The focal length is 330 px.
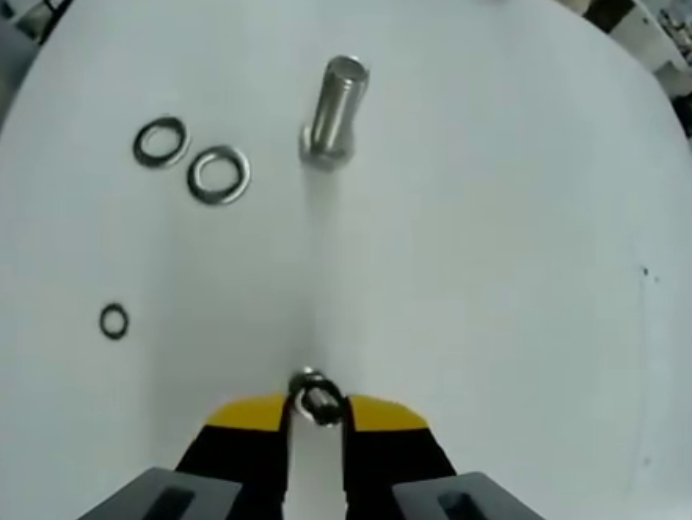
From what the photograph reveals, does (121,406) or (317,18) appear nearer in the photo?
(121,406)

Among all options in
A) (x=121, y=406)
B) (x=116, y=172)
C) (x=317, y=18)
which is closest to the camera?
(x=121, y=406)

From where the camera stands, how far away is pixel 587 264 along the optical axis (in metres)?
0.213

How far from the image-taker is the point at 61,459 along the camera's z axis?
0.108m

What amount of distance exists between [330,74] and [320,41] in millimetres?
115

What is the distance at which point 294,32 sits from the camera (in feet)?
0.657

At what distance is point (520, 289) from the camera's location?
0.190 m

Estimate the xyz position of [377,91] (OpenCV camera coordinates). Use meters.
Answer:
(0.023, -0.110, 0.200)

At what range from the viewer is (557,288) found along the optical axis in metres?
0.199

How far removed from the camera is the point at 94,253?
140mm

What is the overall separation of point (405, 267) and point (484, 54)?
8.73 inches

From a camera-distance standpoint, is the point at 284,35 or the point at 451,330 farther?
the point at 284,35

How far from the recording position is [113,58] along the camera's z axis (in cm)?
16.6

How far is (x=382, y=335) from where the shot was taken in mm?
165

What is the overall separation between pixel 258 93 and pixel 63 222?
14.2 centimetres

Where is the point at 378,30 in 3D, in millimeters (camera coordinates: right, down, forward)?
(32, -180, 218)

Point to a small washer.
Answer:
[314,399]

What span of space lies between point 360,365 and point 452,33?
11.08 inches
